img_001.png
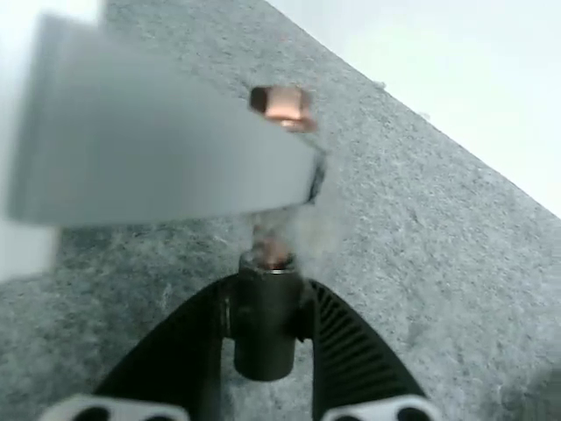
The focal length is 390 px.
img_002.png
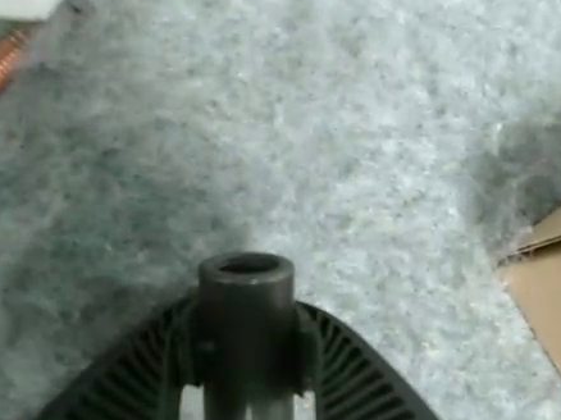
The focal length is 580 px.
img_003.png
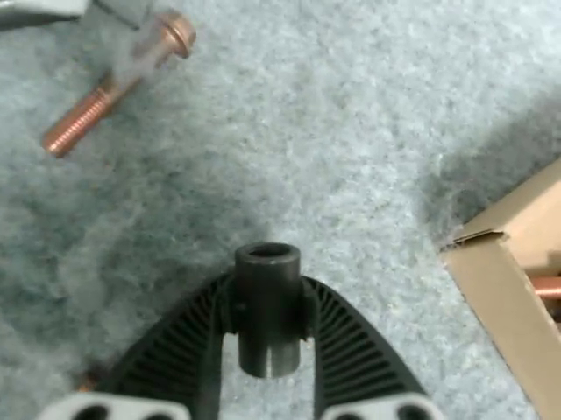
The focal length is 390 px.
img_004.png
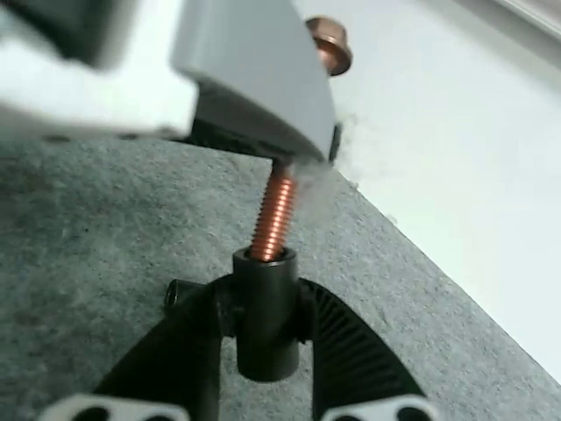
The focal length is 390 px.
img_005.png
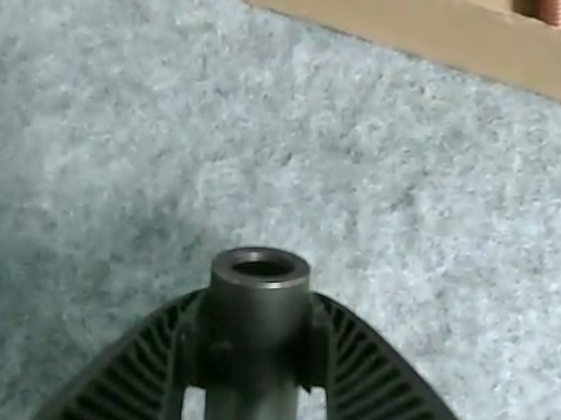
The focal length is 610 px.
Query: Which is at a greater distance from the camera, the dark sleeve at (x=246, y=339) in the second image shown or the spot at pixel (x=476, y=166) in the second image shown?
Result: the spot at pixel (x=476, y=166) in the second image shown
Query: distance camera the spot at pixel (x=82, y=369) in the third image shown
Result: 0.128m
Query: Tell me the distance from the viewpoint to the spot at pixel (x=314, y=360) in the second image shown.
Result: 0.109m
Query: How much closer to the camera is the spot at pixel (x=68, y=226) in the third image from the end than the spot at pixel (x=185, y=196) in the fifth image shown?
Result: 0.029m
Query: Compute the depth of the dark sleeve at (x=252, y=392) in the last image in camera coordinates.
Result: 0.114m
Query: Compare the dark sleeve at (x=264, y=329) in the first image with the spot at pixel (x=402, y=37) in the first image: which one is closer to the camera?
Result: the dark sleeve at (x=264, y=329) in the first image
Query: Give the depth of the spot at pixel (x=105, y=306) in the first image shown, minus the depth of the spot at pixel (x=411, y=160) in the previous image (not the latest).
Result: -0.258m
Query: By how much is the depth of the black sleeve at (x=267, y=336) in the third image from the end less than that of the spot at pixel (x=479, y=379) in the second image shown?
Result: 0.054m
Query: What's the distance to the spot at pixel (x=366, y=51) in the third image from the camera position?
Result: 0.190m
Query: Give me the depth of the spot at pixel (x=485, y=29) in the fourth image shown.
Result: 0.381m
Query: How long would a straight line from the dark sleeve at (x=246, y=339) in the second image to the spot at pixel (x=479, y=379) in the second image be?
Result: 0.087m
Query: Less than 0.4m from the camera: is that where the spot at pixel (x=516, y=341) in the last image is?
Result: yes
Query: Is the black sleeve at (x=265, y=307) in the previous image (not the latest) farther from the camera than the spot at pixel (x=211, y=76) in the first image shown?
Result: no
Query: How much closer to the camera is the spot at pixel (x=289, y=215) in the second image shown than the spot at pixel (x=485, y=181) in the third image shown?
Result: 0.030m
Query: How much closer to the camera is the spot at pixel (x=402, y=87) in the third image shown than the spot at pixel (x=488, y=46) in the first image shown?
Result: 0.181m
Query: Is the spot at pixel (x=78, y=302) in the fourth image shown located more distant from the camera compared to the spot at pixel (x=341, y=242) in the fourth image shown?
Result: no
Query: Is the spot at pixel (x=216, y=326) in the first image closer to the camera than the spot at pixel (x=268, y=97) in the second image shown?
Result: yes
